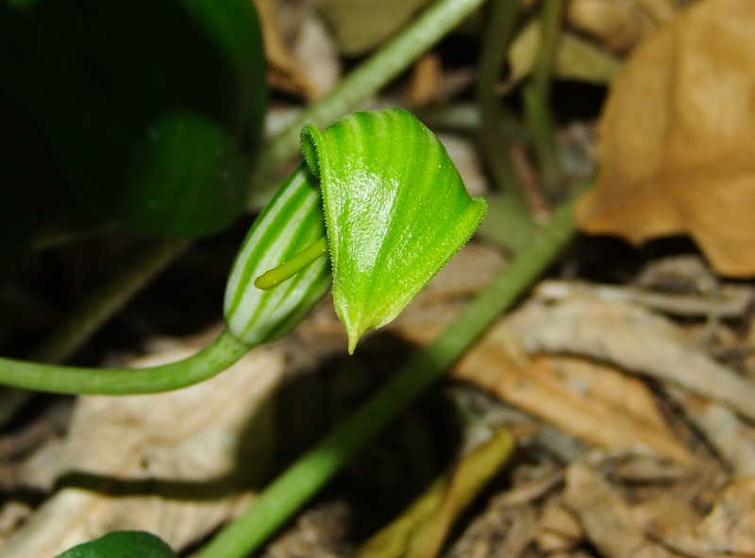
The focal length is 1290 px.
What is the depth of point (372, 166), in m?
0.116
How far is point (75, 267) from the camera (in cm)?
19.5
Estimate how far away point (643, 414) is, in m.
0.180
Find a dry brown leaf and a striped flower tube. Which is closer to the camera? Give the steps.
Dry brown leaf: at (572, 396), depth ~ 18.1 cm
Striped flower tube: at (270, 253), depth ~ 13.1 cm
Comparison: 13.1 < 18.1
Closer: striped flower tube
